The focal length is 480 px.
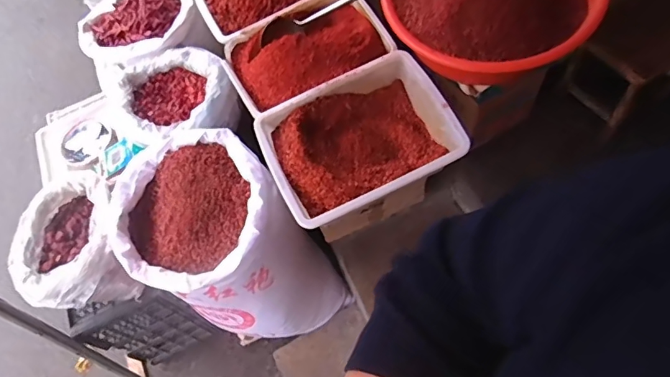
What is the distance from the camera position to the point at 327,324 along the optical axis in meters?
1.506

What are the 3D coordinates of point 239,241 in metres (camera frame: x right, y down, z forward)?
(-0.201, 0.112, 1.005)

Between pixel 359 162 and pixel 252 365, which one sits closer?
pixel 359 162

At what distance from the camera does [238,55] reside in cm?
121.1

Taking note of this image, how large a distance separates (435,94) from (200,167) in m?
0.552

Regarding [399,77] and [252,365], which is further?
[252,365]

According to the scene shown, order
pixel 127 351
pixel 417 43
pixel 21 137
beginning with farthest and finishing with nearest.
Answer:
pixel 21 137
pixel 127 351
pixel 417 43

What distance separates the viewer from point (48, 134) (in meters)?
1.521

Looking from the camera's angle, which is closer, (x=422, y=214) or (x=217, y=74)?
(x=217, y=74)

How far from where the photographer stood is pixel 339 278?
58.13 inches

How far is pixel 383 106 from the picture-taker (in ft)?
3.818

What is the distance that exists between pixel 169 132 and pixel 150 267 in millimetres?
343

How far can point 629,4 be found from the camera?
1.105 metres

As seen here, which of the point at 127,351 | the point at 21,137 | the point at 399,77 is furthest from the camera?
the point at 21,137

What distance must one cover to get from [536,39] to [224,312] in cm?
95.0

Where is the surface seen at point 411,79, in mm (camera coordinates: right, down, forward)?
(178, -251, 1103)

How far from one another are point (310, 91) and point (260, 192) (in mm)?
262

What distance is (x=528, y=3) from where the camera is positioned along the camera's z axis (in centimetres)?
94.9

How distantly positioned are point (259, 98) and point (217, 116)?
13.1cm

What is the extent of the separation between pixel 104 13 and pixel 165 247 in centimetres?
81.1

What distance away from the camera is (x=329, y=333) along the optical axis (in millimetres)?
1496

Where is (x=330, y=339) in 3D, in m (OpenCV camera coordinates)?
(-0.015, 0.473, 1.488)

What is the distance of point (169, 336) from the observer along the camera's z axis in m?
1.477
